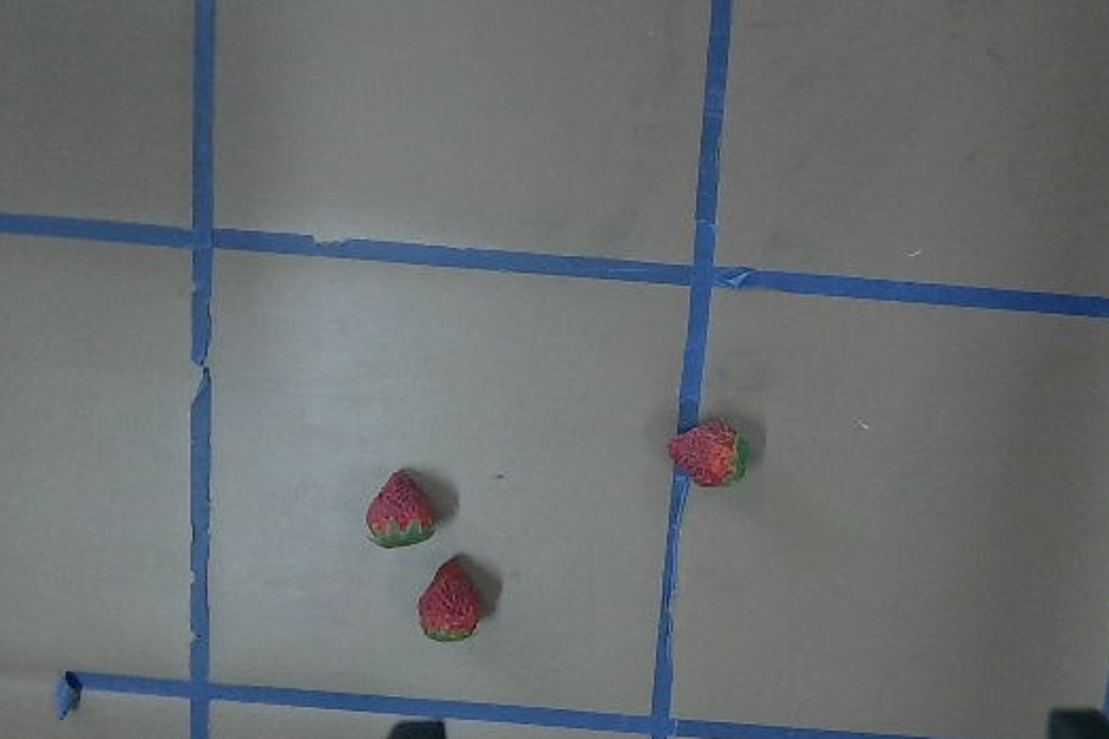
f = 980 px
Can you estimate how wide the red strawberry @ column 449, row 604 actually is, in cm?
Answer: approx. 3.2 cm
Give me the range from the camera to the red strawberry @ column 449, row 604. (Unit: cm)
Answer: approx. 48.5 cm
